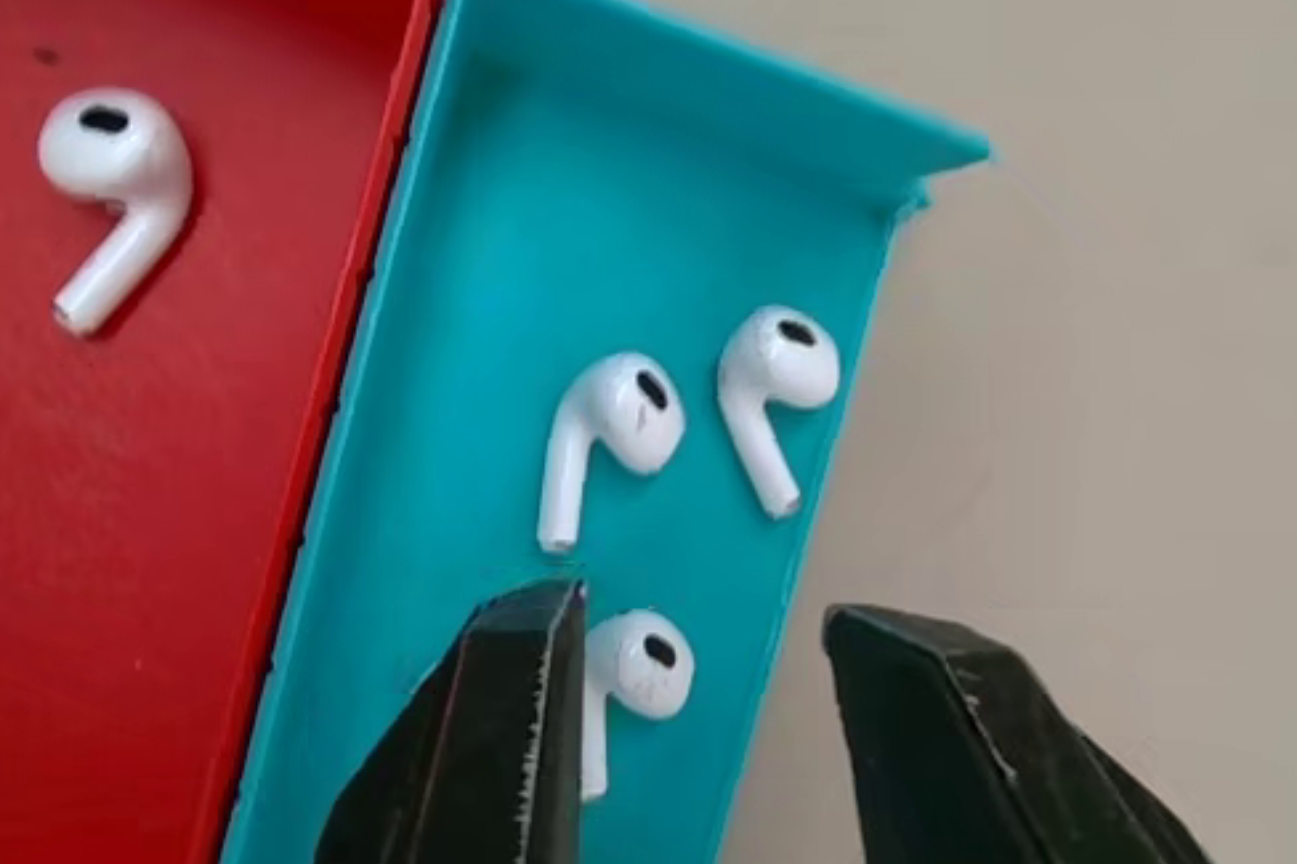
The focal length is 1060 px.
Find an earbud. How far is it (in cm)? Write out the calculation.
Pixel: (112, 147)
Endpoints: (107, 88), (128, 294)
Apparent size = √((128 − 107)² + (294 − 88)²) = 207 px
Real size ≈ 2.7 cm
Depth = focal length × real size / apparent size = 1060 × 2.7 / 207 = 13.8 cm
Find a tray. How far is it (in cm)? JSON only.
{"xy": [623, 128], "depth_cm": 16.4}
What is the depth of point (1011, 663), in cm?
7.7
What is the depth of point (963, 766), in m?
0.071
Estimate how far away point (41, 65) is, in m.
0.145
